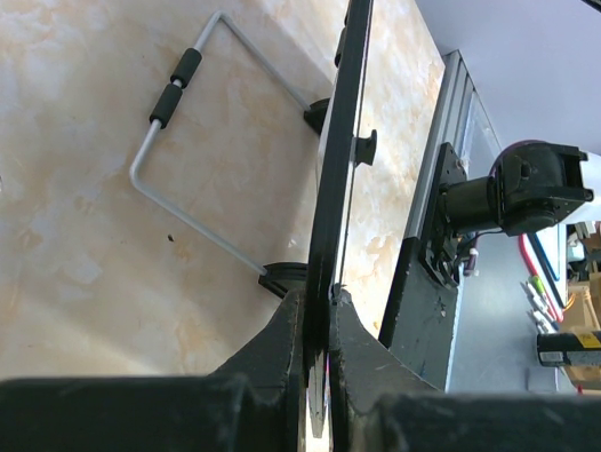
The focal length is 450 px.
The surface at column 498, row 88 — depth?
It's about 75.1 centimetres away.
Estimate depth: the surface at column 474, row 96.
Looks like 75.7 centimetres.
whats closer to the camera the surface at column 455, row 116 or the surface at column 366, row 268
The surface at column 366, row 268 is nearer.
Could you figure out which of the surface at column 399, row 248 and the surface at column 18, row 137 is farther away?
That would be the surface at column 399, row 248.
How far does the camera sit from the surface at column 51, row 294?
About 19.9 centimetres.
